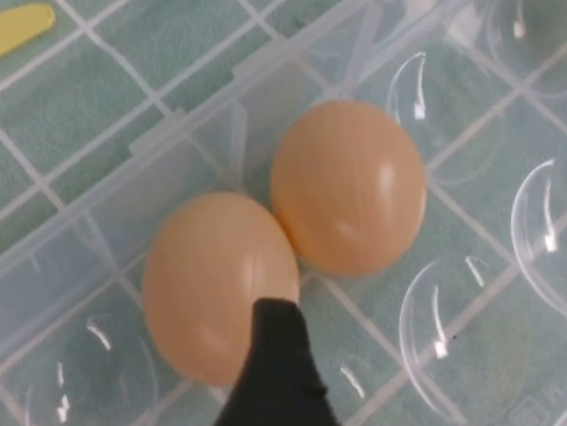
- Would you mind estimating how wide the egg at pixel <349, 190> is?
- about 43 mm
